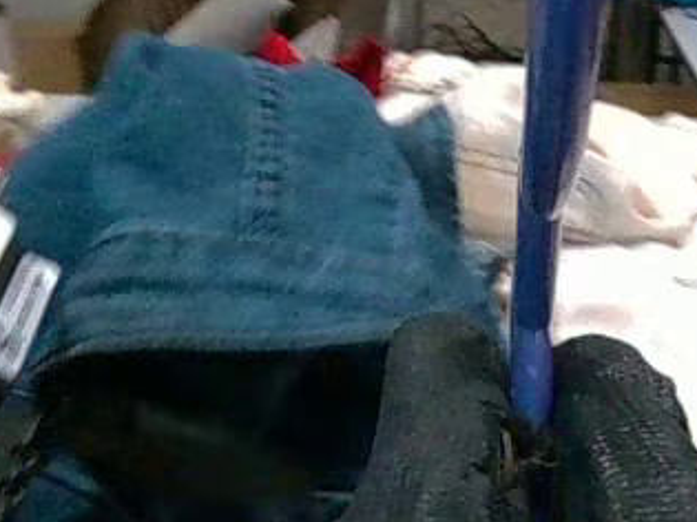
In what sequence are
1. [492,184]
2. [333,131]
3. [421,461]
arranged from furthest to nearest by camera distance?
[492,184]
[333,131]
[421,461]

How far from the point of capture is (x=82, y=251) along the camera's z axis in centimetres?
28.0

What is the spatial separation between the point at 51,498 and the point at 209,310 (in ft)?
0.23

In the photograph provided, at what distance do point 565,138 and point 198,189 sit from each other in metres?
0.23

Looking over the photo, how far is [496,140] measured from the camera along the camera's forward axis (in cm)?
42.3

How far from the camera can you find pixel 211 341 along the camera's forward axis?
24.6 centimetres

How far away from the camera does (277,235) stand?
28.1cm

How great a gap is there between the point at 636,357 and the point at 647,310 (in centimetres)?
29.3

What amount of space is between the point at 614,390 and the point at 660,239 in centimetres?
40.4

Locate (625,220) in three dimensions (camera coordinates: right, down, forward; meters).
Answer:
(0.140, -0.020, 0.443)

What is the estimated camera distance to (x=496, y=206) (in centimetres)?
42.4

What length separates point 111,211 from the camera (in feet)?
0.92

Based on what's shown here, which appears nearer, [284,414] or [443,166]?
[284,414]

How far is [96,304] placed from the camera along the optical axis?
246 mm

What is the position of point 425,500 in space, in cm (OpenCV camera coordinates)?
(0.5, 1.7, 6.3)

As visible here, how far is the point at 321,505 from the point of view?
28.9 cm

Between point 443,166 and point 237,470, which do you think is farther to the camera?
point 443,166

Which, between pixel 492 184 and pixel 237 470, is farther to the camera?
pixel 492 184

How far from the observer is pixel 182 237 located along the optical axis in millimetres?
265

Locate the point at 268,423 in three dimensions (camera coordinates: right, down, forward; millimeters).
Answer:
(-23, 49, 271)

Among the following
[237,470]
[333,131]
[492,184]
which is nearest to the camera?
[237,470]

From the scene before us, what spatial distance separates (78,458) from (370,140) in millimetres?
147

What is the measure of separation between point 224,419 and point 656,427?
20.4cm
